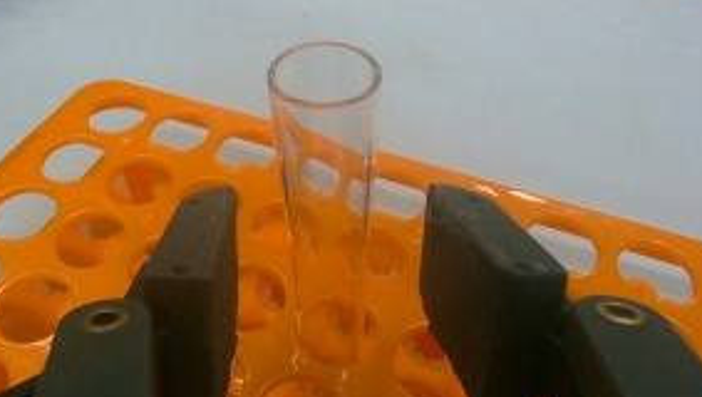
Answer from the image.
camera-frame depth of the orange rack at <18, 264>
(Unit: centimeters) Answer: approx. 12.4 cm
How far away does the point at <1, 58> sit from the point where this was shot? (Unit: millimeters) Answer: approx. 259 mm
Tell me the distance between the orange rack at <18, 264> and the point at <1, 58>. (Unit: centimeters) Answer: approx. 18.7 cm
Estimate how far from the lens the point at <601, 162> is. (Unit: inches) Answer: approx. 9.4 in
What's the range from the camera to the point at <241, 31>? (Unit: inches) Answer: approx. 11.4 in
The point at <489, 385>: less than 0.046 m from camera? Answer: nope
